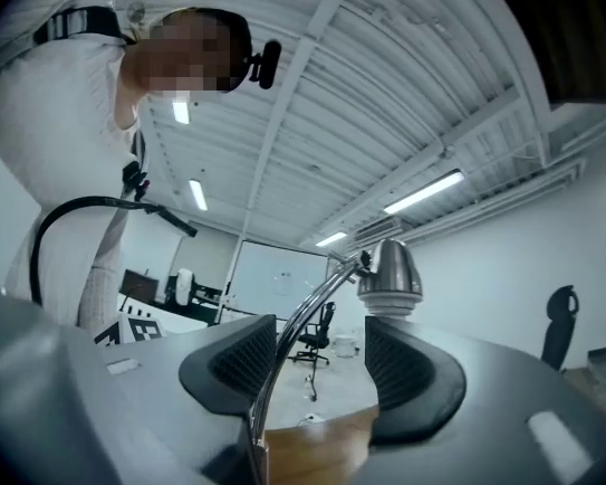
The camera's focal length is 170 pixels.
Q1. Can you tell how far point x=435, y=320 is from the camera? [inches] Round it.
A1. Approximately 80 in.

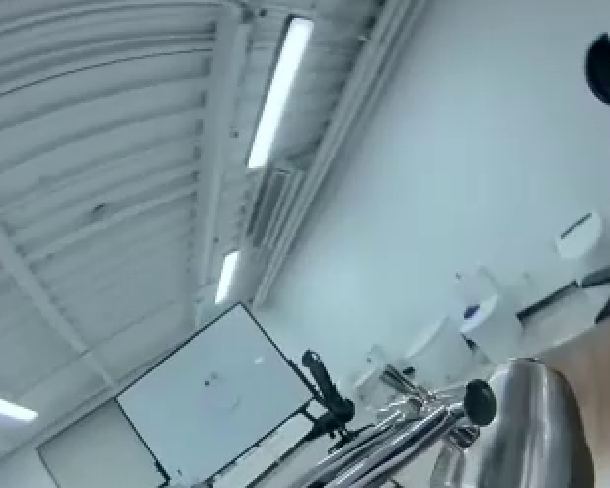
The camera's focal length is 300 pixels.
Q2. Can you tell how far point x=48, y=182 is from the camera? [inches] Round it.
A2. Approximately 59 in.

